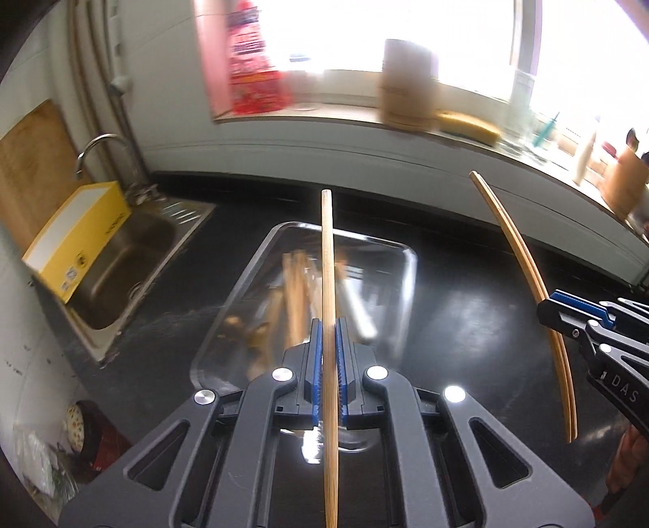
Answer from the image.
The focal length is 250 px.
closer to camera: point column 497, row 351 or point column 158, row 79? point column 497, row 351
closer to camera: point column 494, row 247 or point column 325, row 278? point column 325, row 278
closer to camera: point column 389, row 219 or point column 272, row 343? point column 272, row 343
